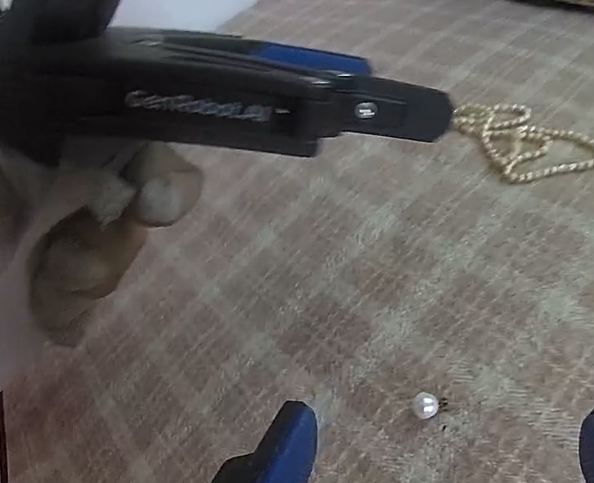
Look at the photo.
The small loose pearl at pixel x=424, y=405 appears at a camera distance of 153 millimetres.
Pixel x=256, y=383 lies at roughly 197 millimetres from the camera.
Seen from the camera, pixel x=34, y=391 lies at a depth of 258 millimetres.
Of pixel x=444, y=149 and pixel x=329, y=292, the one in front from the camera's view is pixel x=329, y=292.
